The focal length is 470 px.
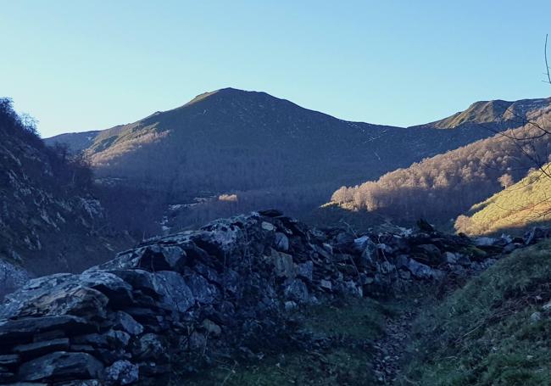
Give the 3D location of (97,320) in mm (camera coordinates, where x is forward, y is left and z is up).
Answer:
(9469, 3592, -2572)

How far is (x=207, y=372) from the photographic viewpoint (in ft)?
32.3

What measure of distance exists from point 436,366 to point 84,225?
209 ft

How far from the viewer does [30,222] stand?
171 feet

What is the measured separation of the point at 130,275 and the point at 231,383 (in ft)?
11.4

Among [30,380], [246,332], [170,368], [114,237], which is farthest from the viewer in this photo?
[114,237]

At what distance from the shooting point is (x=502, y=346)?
8.38m

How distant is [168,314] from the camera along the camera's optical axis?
10.9 metres

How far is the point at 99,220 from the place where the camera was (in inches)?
2931

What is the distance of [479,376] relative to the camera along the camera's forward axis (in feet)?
25.7

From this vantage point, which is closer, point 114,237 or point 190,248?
point 190,248

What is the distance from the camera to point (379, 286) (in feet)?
59.1

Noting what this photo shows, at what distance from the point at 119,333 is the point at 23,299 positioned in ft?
7.10

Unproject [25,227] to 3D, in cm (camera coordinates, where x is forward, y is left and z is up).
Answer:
(4988, 2669, -370)

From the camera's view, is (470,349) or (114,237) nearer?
(470,349)

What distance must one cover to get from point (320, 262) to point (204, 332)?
6.96 m

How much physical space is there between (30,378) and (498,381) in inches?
300

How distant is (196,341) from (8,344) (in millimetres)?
3776

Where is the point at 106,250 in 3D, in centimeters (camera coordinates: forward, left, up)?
(6100, 2204, -751)

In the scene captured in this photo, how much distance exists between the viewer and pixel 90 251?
2269 inches

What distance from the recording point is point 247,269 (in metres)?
14.1

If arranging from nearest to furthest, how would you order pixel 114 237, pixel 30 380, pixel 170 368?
pixel 30 380, pixel 170 368, pixel 114 237

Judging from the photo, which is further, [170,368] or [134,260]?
[134,260]
